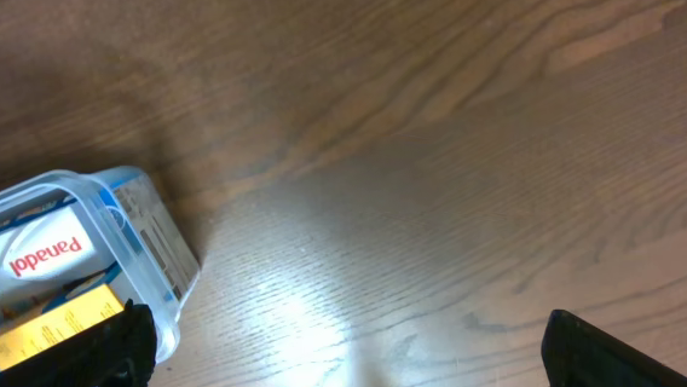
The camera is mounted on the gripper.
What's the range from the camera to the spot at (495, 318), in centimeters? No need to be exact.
It's roughly 37 cm from the lens.
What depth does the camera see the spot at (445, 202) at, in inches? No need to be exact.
That's 13 in.
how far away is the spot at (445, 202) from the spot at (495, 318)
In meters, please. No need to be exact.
Looks like 0.13 m.
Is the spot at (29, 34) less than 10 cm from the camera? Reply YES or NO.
NO
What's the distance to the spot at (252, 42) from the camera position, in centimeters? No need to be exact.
Around 30 cm.
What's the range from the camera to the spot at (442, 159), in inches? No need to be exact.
13 in or so.
